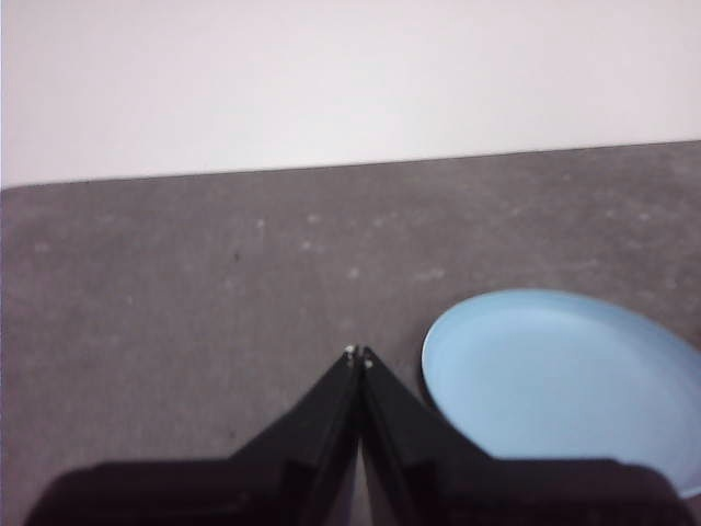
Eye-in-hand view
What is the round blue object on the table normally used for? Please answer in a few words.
Serving or holding food
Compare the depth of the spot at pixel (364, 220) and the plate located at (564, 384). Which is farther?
The spot at pixel (364, 220).
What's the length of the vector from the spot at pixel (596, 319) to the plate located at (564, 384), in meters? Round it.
Approx. 0.08 metres.
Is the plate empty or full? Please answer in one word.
Empty
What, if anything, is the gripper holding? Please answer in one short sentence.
The gripper is not holding anything.
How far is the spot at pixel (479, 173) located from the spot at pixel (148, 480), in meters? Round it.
Approx. 0.77 metres.
